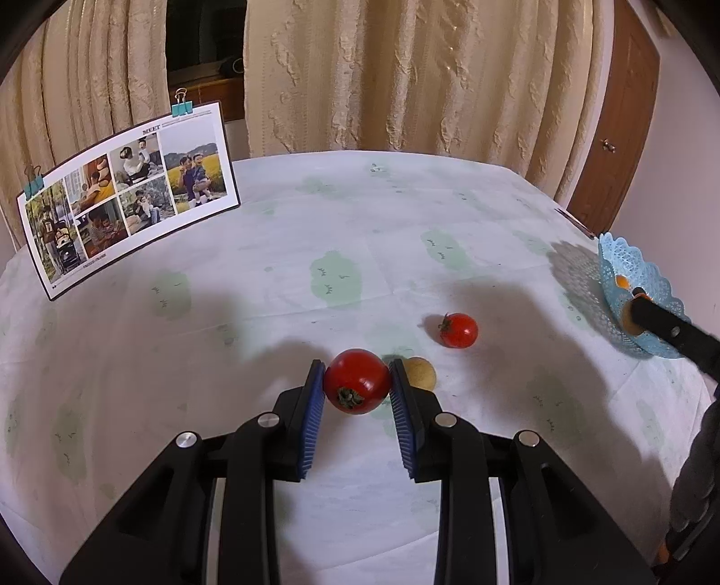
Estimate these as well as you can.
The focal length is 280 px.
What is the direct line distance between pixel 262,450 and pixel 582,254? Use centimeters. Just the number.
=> 46.8
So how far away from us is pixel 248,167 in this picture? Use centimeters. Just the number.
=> 36.5
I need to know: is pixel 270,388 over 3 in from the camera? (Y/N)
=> Y
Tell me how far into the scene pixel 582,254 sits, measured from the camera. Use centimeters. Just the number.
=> 32.6
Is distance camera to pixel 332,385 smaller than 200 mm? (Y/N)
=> Y
